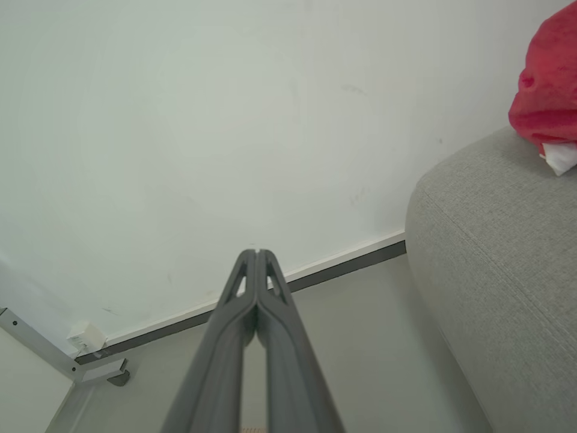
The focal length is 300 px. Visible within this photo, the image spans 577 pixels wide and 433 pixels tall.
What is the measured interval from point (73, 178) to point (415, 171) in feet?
2.608

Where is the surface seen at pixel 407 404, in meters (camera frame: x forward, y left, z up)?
(0.496, -0.205, -0.323)

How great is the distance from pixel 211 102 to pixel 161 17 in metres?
0.163

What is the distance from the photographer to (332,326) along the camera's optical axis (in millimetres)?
698

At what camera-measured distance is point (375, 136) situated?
2.112 feet

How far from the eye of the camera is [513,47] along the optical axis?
572mm

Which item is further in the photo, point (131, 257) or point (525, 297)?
point (131, 257)

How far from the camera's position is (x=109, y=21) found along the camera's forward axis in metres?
0.527

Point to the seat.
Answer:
(527, 259)

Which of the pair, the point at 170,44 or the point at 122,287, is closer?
the point at 170,44

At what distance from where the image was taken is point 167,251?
2.537 feet

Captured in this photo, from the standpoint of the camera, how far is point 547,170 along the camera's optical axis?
0.295 meters

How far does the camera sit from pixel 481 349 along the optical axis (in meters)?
0.277

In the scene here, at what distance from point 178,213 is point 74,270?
0.397 meters

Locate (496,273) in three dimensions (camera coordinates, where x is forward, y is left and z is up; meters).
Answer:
(0.270, -0.183, -0.051)

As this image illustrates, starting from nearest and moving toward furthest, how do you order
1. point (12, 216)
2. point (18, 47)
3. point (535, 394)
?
point (535, 394) < point (18, 47) < point (12, 216)

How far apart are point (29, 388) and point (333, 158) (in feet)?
3.225

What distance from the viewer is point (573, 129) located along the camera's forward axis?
0.249 meters
